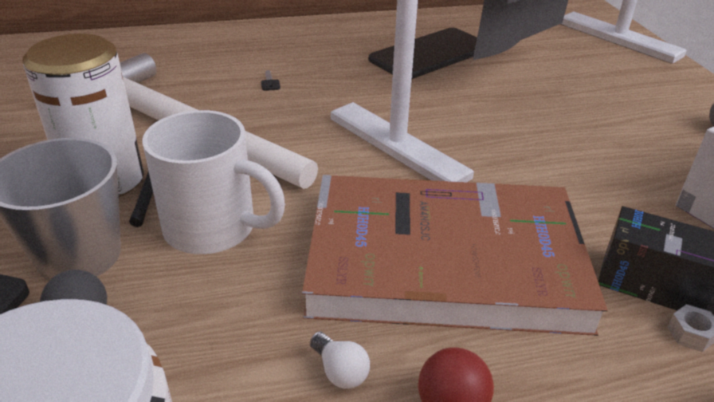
camera depth of the phone at column 431, row 52 (centimetres) = 75.0
range to point column 272, row 105 (centimetres) = 65.6
the key at column 270, row 83 camera distance (centimetres) = 68.9
point column 609, row 301 depth estimate (centimetres) = 44.3
dist the nut at column 690, row 333 to point column 158, row 132 (centimetres) = 39.1
